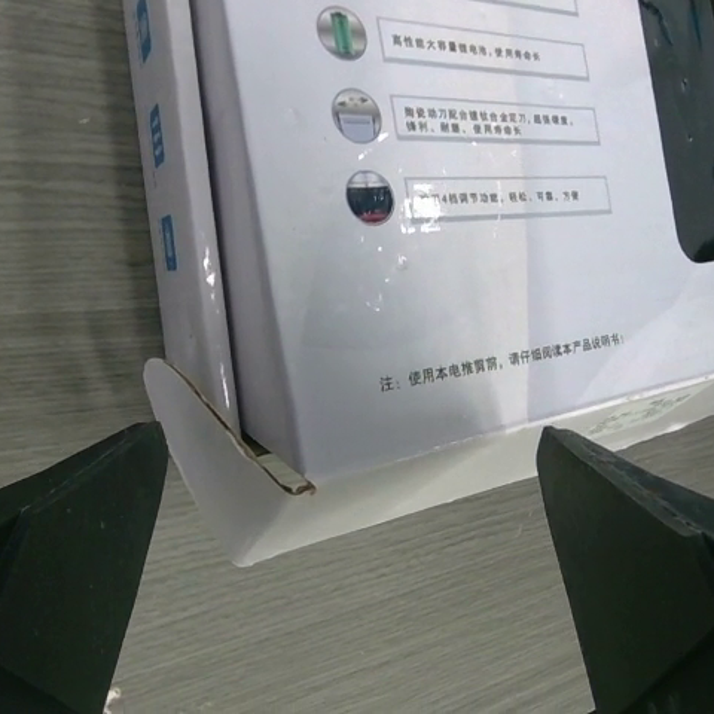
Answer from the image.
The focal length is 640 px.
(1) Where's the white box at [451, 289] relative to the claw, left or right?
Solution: right
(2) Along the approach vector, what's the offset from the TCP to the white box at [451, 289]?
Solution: 3.4 cm
